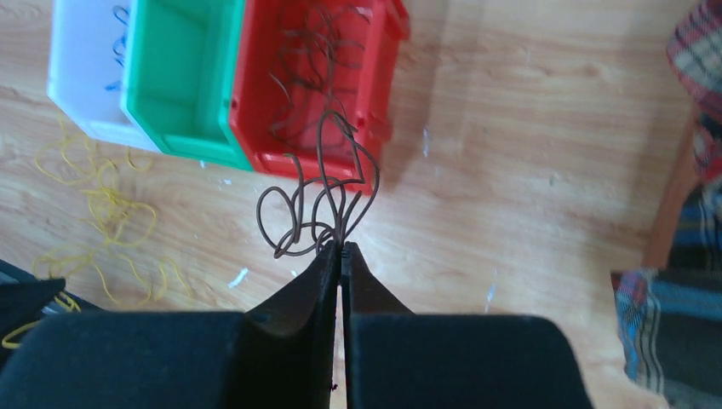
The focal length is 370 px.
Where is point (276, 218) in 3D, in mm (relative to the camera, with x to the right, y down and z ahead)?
(-85, 17, 384)

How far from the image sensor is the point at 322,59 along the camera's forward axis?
13.89 inches

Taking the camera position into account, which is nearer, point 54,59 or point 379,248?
point 379,248

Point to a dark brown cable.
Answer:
(319,214)

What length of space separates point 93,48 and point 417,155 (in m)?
0.384

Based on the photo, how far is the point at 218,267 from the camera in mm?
414

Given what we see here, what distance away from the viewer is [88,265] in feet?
1.619

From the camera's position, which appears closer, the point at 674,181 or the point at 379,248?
the point at 674,181

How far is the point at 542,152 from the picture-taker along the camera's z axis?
0.293 metres

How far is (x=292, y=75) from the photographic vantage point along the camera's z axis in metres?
0.356

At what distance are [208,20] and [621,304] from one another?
449mm

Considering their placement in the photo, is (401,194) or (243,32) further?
(401,194)

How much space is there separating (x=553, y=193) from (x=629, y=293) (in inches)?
3.94

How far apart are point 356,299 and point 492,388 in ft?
0.190

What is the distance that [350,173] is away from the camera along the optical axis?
306mm

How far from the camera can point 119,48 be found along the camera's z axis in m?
0.434

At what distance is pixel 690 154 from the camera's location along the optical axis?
241mm

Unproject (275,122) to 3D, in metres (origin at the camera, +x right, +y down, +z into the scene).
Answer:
(-0.078, -0.076, 0.348)
